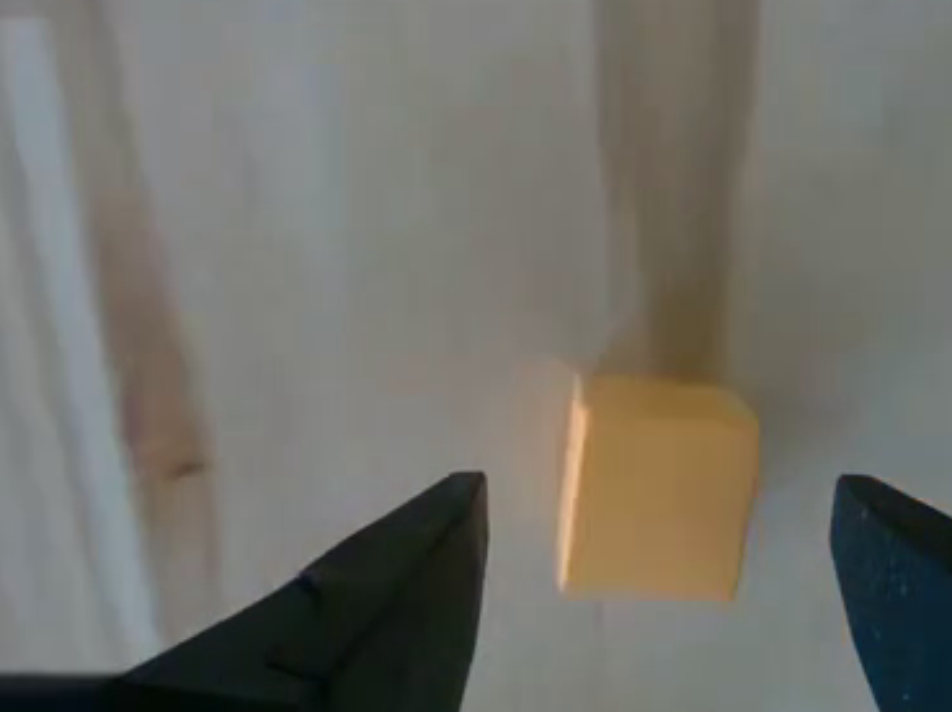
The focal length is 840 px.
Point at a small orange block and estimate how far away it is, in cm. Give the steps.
Position in the image: (664, 437)
Edge pixels: (566, 481), (751, 501)
Size in pixels = √((751 − 566)² + (501 − 481)²) = 186 px
Real size ≈ 2.9 cm
Distance = focal length × real size / size in pixels = 840 × 2.9 / 186 = 13.1 cm
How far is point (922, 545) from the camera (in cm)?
8.5
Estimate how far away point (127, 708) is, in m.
0.035
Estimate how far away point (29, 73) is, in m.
0.138
